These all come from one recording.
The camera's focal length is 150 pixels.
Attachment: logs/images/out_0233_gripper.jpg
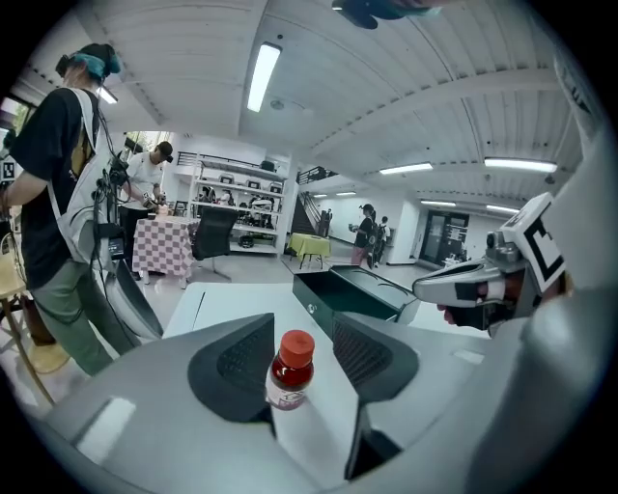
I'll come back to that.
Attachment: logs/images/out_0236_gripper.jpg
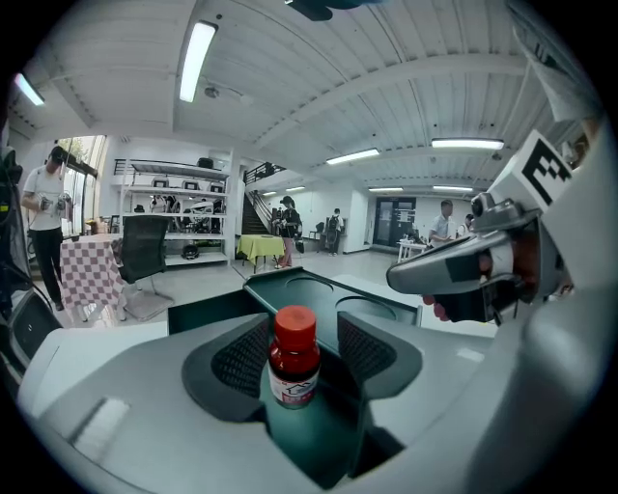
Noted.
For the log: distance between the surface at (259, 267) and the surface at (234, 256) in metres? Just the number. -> 0.74
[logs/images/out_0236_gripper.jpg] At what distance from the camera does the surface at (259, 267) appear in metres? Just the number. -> 2.91
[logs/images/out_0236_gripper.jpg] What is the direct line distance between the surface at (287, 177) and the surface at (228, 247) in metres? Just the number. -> 3.47
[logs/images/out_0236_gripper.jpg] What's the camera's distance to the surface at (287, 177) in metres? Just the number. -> 5.06
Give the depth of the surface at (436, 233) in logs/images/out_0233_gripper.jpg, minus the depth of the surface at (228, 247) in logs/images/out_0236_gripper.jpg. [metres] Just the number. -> 1.88
